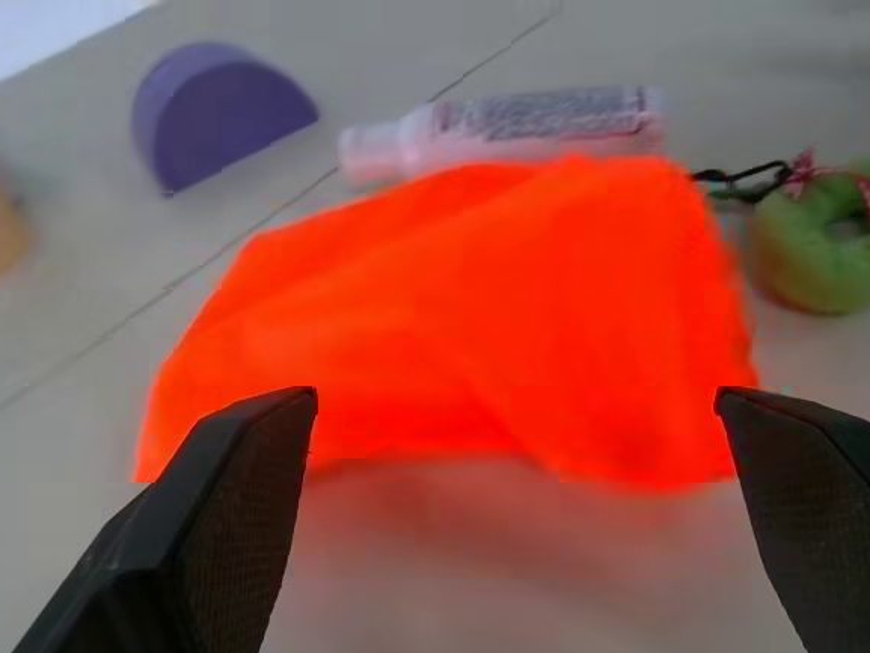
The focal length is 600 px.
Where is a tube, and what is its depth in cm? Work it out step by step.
Location: (502, 121)
Edge pixels: (339, 149), (662, 114)
Apparent span = √((662 − 339)² + (149 − 114)²) = 325 px
Physical span ≈ 14.1 cm
Distance from the camera = focal length × physical span / apparent span = 600 × 14.1 / 325 = 26.0 cm
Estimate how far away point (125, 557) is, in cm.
5.7
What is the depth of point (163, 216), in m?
0.325
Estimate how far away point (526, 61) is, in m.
0.349
